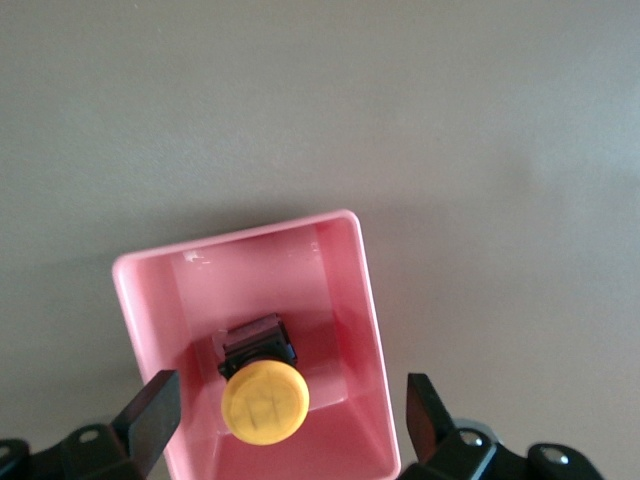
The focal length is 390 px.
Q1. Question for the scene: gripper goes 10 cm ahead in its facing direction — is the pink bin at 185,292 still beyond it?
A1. no

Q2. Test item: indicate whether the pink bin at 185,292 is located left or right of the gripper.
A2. left

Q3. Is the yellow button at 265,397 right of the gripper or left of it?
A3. left

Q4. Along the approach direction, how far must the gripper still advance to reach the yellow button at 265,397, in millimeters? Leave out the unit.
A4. 7

